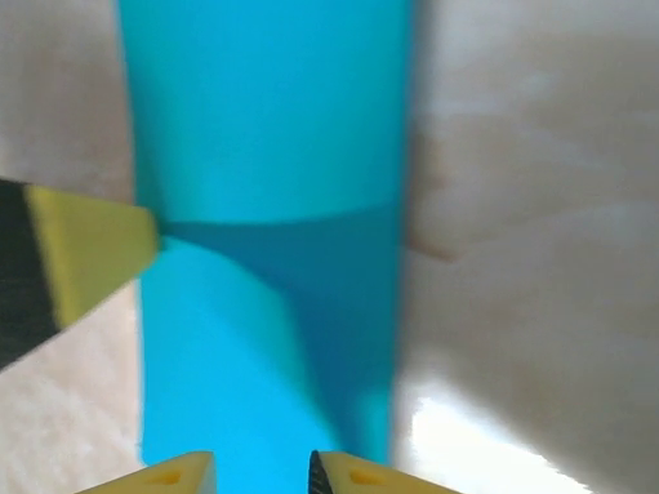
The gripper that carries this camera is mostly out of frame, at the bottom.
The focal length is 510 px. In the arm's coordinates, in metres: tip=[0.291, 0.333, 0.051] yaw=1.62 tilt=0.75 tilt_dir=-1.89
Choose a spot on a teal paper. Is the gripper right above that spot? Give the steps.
Teal paper: pixel (270, 75)
Spot straight below the gripper: (369, 406)
Offset right in the picture ≈ -0.028 m
Offset up in the picture ≈ 0.077 m
Picture right, in the arm's axes = (cos(yaw), sin(yaw)) = (cos(1.62), sin(1.62)) = (-0.049, 0.999)
Picture up, in the arm's axes = (-sin(yaw), cos(yaw)) = (-0.999, -0.049)
Move = offset right × picture right + offset up × picture up = -0.028 × (-0.049, 0.999) + 0.077 × (-0.999, -0.049) = (-0.076, -0.032) m
Goal = tip + move = (0.291, 0.333) + (-0.076, -0.032) = (0.215, 0.301) m
Distance to move = √((-0.076)² + (-0.032)²) = 0.082 m
Lined up (within 0.02 m)? 0.082 ≥ 0.02, so no
